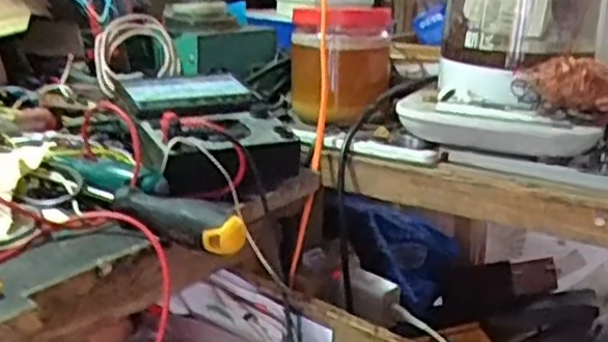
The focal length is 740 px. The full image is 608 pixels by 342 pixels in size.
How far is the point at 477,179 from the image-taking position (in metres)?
0.567

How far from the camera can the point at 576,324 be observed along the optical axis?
918 millimetres

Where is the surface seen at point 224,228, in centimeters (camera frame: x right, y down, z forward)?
(-4.7, 3.4, 43.8)

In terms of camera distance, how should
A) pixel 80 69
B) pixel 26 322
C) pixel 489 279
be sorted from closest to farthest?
pixel 26 322 → pixel 80 69 → pixel 489 279

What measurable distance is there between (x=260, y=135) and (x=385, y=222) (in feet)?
1.400

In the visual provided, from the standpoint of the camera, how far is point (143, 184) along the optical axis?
1.676 ft

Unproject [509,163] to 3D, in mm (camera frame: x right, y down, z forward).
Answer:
(160, -6, 566)

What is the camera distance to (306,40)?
656 millimetres

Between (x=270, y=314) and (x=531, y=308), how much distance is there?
0.509 metres

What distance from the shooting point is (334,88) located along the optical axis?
2.175ft

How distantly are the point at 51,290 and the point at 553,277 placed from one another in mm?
741

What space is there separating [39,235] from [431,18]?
1.763ft

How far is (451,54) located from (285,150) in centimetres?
20.3

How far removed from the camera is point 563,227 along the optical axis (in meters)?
0.525

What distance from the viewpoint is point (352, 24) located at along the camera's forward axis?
0.629 meters

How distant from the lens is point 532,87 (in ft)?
1.902

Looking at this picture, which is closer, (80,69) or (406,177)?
(406,177)

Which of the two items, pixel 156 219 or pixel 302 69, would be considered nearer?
pixel 156 219

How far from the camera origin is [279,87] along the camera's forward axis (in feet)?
2.491

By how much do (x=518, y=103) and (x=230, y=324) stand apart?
28.9cm

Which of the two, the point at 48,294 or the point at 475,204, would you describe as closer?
the point at 48,294

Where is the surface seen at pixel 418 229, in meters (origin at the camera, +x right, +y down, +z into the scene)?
(0.151, 0.077, 0.965)

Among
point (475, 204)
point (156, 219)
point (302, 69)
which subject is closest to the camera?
point (156, 219)
